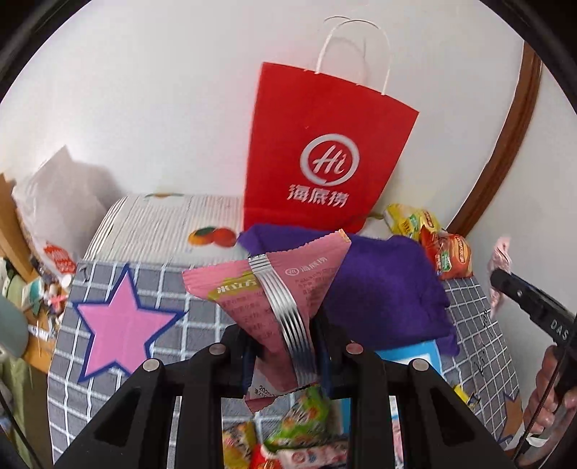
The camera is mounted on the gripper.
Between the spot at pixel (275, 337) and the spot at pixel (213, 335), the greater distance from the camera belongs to the spot at pixel (213, 335).
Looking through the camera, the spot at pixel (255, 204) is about 14 in away.
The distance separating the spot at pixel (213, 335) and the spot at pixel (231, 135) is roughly 13 in.
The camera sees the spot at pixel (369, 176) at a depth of 12 in.
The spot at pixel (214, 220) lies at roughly 15 in from the camera.
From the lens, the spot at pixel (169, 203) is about 15 in away.
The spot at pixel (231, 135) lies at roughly 14 in from the camera.
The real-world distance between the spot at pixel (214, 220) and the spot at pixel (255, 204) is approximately 4 in.
